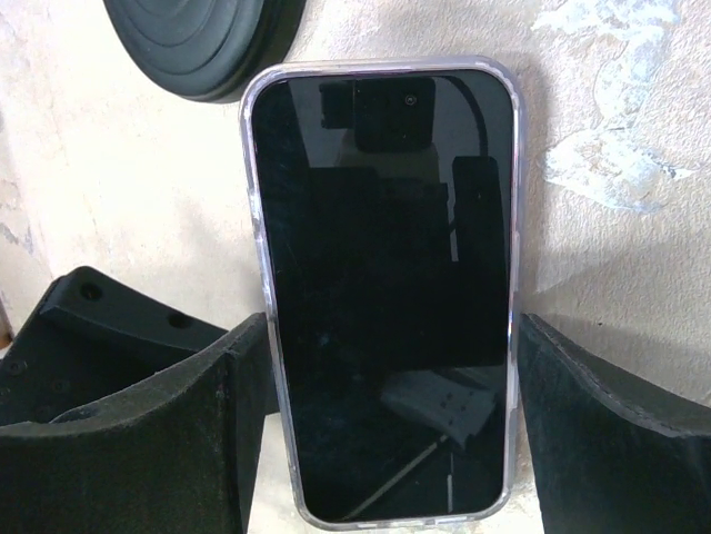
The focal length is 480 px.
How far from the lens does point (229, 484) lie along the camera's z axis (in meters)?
0.105

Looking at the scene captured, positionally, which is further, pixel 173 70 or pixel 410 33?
pixel 173 70

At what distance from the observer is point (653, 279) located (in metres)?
0.123

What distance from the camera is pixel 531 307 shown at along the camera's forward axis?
147 mm

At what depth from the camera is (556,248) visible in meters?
0.137

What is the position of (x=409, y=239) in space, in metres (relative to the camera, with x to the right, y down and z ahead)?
(0.015, -0.008, 0.134)

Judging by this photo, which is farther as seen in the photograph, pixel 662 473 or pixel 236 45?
pixel 236 45

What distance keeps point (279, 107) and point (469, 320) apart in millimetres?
78

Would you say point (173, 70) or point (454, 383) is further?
point (173, 70)

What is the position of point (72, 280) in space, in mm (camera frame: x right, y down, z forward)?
(-103, 5, 186)

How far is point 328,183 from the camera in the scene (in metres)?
0.130

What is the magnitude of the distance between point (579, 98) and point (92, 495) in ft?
0.432

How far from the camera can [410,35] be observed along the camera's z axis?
0.148 meters

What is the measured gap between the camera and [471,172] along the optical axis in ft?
0.418

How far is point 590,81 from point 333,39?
3.45 inches

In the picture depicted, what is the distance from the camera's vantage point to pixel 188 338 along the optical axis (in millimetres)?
193

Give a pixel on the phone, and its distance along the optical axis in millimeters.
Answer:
(383, 223), 133 millimeters
